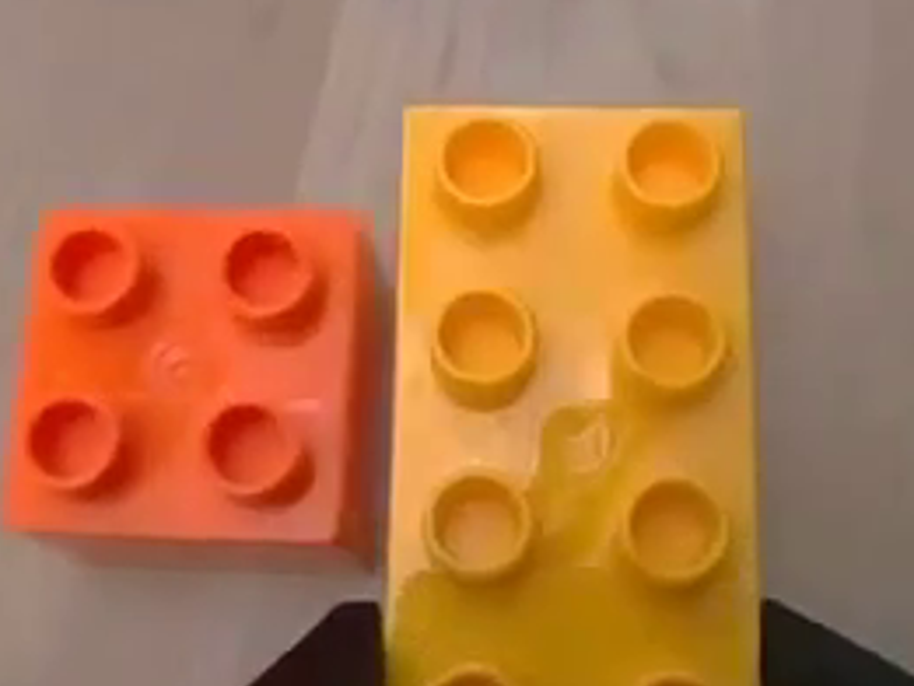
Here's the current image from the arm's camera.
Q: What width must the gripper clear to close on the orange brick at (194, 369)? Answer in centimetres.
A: Approximately 3.1 centimetres
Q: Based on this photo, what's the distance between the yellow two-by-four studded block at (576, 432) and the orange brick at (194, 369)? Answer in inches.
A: Approximately 1.3 inches
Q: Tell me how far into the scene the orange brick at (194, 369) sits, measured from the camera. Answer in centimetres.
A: Approximately 10.0 centimetres
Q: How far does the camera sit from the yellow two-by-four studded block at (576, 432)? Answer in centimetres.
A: Approximately 9.6 centimetres
